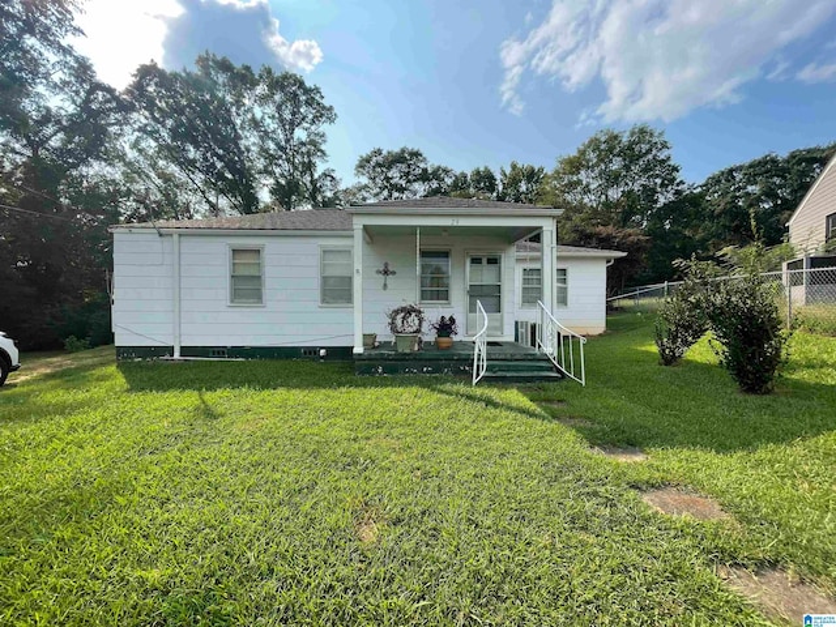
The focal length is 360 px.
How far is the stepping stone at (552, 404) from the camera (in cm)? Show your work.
Endpoints: (540, 404), (565, 404)
True span ≈ 35.2 cm
Apparent span = 565 − 540 = 25 px
Depth = focal length × true span / apparent span = 360 × 35.2 / 25 = 506.9 cm
